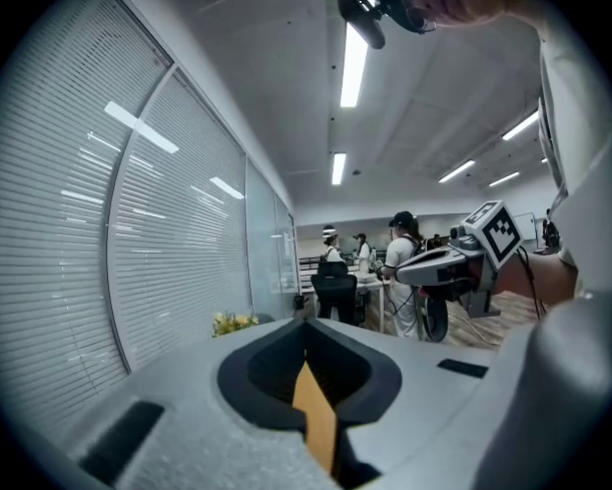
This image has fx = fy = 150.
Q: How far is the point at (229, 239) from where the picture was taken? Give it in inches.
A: ~44 inches
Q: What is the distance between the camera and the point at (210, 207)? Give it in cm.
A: ~90 centimetres
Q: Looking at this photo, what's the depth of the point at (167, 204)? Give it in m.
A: ~0.56 metres
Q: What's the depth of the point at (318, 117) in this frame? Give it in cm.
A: ~219 centimetres
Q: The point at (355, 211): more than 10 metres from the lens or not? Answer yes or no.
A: no
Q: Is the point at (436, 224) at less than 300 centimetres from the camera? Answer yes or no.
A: no
